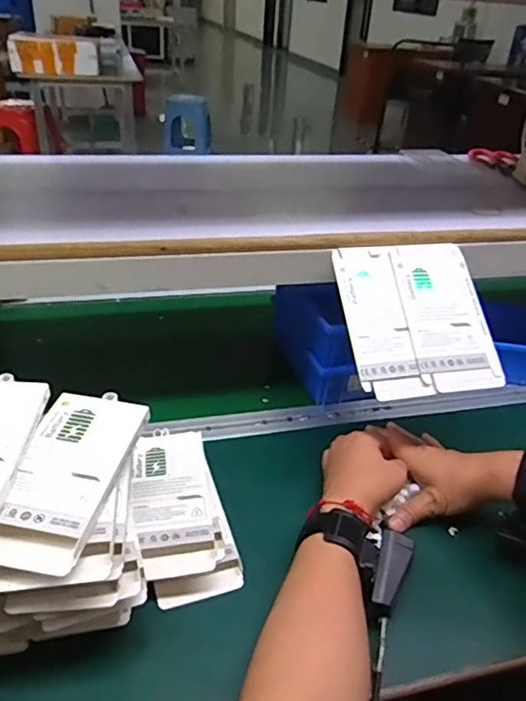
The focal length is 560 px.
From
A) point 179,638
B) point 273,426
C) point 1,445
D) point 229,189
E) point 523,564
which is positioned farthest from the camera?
point 229,189

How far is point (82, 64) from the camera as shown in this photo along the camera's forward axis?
2.543 meters

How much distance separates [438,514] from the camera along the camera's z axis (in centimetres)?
54.8

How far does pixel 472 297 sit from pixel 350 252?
0.138 metres

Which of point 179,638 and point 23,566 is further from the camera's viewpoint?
point 179,638

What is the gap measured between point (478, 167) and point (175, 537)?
0.699 meters

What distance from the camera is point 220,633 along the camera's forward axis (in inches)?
18.51

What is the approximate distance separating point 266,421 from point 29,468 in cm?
32.1

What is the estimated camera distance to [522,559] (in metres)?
0.508

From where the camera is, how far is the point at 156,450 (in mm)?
561

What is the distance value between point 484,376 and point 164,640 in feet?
1.242

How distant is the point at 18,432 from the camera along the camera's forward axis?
1.380 feet

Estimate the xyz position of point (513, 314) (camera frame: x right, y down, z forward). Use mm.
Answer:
(363, -52, 813)

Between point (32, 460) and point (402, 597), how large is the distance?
0.353 m

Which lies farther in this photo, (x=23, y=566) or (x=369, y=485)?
(x=369, y=485)

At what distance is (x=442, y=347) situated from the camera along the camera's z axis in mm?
560

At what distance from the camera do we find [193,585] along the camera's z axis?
1.594 feet

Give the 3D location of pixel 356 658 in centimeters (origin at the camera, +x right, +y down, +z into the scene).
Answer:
(7.0, 22.9, 41.6)

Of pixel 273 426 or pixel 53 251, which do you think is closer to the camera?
pixel 53 251

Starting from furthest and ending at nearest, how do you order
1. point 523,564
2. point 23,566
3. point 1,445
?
point 523,564
point 1,445
point 23,566

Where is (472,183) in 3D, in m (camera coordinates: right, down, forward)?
(0.297, -0.236, 0.793)

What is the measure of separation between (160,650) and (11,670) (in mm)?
113

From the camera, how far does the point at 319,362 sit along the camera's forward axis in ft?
2.232
